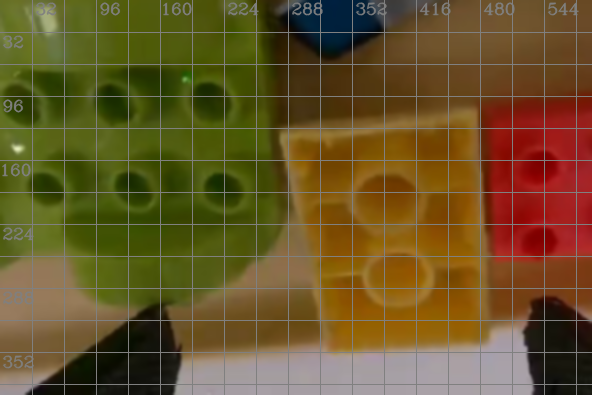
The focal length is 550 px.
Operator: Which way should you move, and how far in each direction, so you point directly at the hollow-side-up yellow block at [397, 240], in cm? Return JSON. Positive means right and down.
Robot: {"right_cm": 0.8, "down_cm": -1.2}
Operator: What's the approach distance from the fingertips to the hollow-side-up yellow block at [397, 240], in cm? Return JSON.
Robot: {"result_cm": 1.0}
